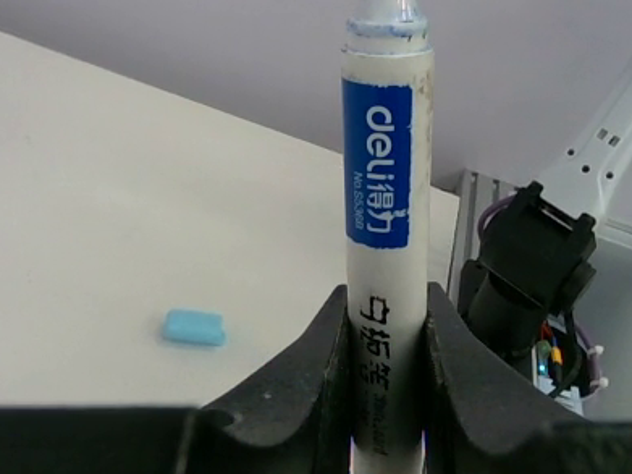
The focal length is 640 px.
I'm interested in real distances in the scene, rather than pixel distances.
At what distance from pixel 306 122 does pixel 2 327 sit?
47.6 cm

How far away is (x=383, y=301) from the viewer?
11.3 cm

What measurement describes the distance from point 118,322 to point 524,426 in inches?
17.88

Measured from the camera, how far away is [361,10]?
95mm

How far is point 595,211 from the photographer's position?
455 mm

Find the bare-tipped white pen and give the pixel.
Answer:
(388, 169)

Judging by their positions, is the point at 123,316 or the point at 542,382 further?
the point at 542,382

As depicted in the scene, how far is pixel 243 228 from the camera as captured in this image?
61.1 centimetres

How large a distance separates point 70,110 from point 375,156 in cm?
67.0

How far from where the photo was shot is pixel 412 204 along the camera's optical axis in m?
0.106

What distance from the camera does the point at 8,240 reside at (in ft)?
1.738

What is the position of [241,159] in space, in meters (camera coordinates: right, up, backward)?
(-0.080, 0.085, -0.708)

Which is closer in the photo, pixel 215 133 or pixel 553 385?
pixel 553 385

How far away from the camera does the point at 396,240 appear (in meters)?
0.108

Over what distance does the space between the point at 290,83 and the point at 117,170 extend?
272mm

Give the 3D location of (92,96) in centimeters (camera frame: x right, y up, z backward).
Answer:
(-24.7, 15.8, -73.6)

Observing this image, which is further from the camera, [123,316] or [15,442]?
[123,316]

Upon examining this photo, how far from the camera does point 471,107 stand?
0.769 m
